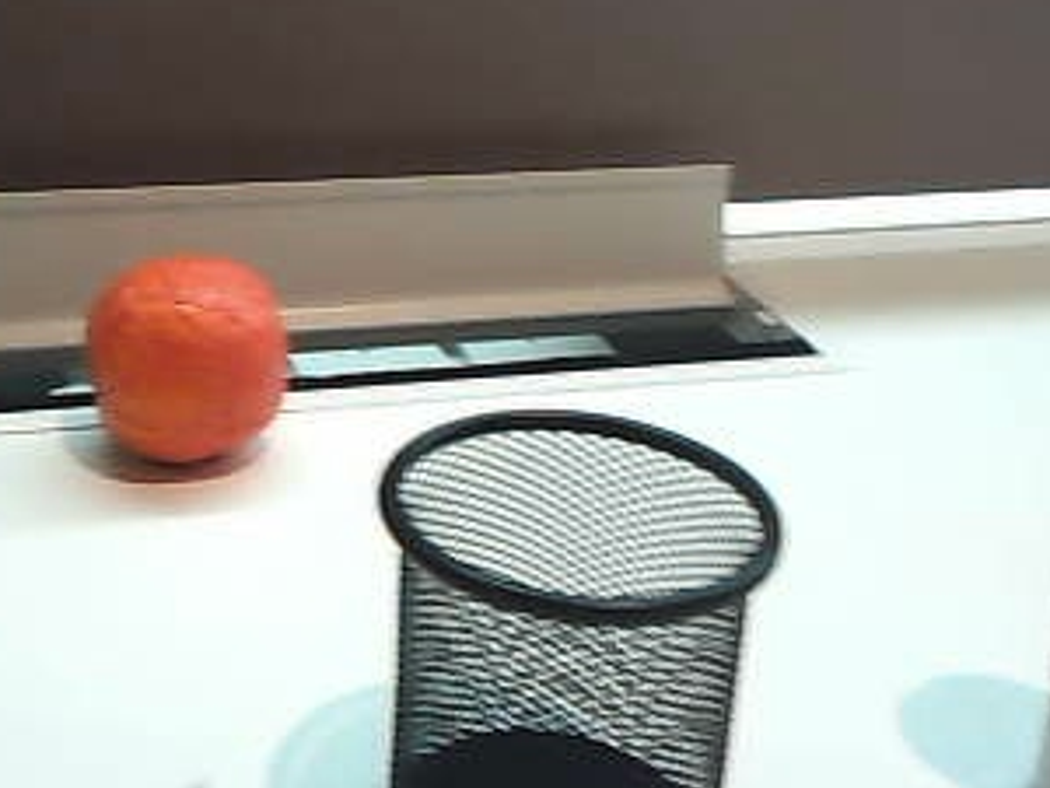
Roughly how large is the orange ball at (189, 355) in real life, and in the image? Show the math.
Actual span ≈ 6.9 cm
Edges: (170, 258), (209, 458)
Span in the image = √((209 - 170)² + (458 - 258)²) = 204 px
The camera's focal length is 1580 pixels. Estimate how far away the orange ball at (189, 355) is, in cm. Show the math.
Depth = focal length · actual span / span in the image = 1580 · 6.9 / 204 = 53.4 cm
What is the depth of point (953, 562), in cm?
52.3
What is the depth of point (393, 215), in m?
0.697
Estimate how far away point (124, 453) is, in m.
0.566
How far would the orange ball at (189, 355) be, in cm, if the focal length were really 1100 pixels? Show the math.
Depth = focal length · actual span / span in the image = 1100 · 6.9 / 204 = 37.2 cm
